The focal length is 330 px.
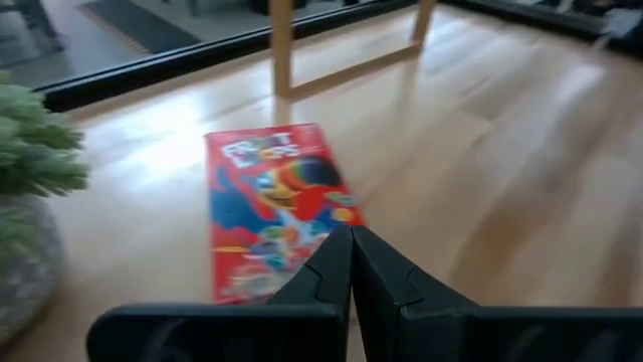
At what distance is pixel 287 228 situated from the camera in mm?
199

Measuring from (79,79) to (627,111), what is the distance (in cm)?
61.8

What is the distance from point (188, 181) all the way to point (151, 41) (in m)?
2.675

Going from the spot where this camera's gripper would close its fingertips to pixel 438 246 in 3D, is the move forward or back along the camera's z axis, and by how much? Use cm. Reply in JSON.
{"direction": "forward", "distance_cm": 9.8}

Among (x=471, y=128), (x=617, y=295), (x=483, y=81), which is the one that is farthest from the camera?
(x=483, y=81)

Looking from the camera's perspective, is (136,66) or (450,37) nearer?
(136,66)

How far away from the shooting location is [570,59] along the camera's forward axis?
0.534 m

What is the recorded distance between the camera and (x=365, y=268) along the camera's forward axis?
81 mm

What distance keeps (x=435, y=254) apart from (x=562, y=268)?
0.267ft

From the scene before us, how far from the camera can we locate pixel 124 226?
197 mm

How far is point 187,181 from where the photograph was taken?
9.13 inches

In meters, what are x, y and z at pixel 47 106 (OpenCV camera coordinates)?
(-0.245, -0.068, 0.285)

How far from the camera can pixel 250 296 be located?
16.5 cm

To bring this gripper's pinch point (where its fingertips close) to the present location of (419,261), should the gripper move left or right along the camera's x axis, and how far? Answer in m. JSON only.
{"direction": "right", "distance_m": 0.048}

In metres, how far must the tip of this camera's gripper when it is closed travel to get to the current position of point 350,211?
0.106

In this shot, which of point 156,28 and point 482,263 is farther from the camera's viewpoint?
point 156,28

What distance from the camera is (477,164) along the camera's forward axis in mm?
283

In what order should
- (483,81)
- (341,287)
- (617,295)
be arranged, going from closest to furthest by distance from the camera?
(341,287) → (617,295) → (483,81)

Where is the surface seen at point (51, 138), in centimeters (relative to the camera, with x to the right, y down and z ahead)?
(-11.4, -1.9, 13.4)

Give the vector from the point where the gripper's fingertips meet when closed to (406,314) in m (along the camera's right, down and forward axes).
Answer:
(0.004, 0.004, -0.054)

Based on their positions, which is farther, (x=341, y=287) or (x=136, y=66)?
(x=136, y=66)

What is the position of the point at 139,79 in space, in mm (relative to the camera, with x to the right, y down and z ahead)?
(-192, -108, 336)

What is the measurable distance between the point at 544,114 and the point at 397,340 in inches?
16.14

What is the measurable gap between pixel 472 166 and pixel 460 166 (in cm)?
1.2

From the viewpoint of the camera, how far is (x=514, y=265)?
0.660 ft

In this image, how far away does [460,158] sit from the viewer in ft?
0.942

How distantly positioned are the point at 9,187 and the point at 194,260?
89 mm
